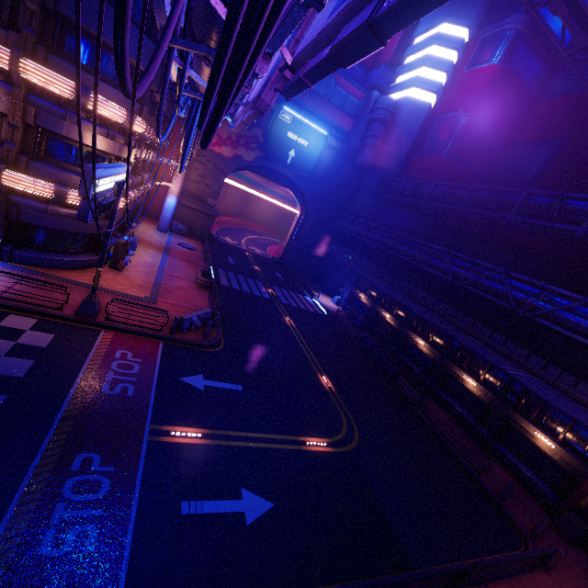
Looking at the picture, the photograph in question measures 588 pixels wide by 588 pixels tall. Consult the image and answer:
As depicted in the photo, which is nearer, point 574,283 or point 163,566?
point 163,566

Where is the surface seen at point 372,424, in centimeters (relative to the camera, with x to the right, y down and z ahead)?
(432, 719, 1616)

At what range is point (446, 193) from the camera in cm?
3003

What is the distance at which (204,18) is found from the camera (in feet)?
18.5

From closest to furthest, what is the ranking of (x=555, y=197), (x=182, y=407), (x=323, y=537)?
1. (x=323, y=537)
2. (x=182, y=407)
3. (x=555, y=197)

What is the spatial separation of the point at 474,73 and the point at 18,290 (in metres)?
46.3

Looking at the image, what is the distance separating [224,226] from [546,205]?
160ft

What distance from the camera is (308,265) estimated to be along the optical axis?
146 ft

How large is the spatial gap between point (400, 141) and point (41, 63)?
3819cm

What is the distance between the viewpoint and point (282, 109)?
35.0 meters

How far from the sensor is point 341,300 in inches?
1446

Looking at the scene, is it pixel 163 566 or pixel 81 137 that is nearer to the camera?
pixel 81 137

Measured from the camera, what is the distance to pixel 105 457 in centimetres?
863

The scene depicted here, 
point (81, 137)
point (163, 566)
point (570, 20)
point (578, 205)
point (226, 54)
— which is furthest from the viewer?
point (578, 205)

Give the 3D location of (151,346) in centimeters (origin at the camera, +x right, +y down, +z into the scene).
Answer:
(-690, 255, 1420)

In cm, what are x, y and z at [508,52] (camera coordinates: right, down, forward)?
(2329, -2619, 3192)

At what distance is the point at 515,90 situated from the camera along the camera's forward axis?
33500mm

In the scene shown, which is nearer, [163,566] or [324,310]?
[163,566]

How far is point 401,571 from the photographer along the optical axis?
927 centimetres

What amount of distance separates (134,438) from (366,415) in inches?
470

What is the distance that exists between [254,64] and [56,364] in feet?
40.6

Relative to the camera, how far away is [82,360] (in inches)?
457

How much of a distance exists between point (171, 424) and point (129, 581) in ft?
15.0
